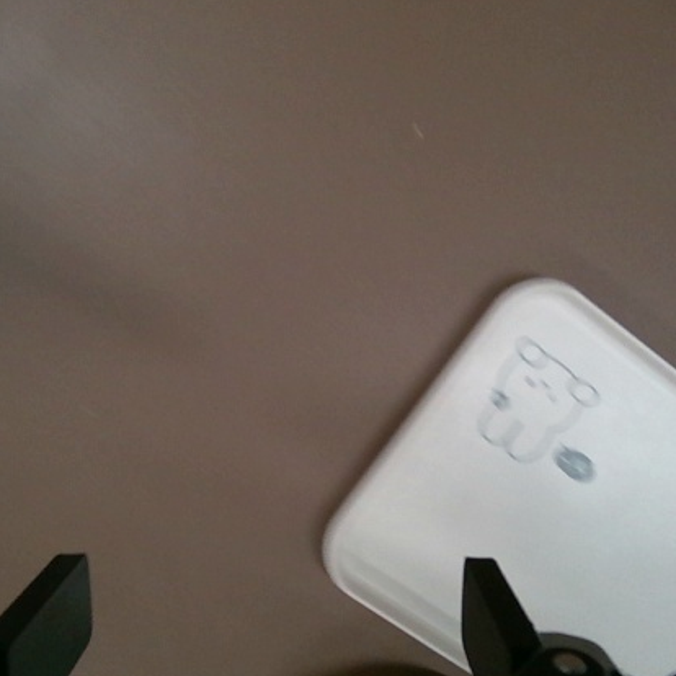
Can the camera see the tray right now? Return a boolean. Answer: true
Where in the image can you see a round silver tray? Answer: I don't see a round silver tray.
